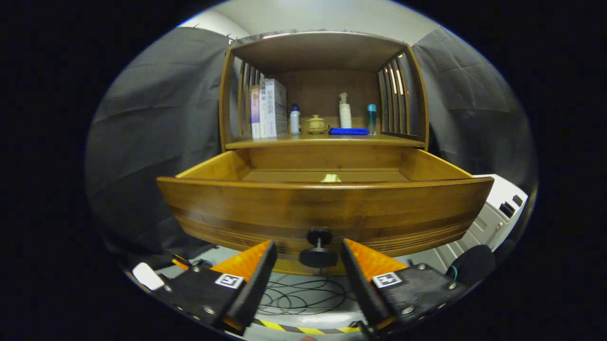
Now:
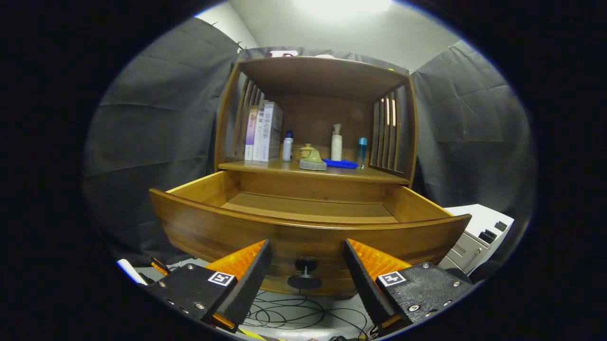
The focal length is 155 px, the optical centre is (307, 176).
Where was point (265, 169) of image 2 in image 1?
moved
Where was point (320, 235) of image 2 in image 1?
moved
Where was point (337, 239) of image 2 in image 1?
moved
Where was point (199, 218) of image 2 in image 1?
moved
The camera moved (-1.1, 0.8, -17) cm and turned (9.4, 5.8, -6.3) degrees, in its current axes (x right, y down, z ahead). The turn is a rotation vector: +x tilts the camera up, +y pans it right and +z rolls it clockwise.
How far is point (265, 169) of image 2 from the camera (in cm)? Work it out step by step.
In image 1: it moved, so can't triangulate
Estimated depth ≈ 38.4 cm
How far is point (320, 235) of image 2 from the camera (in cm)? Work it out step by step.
In image 1: it moved, so can't triangulate
Estimated depth ≈ 14.1 cm
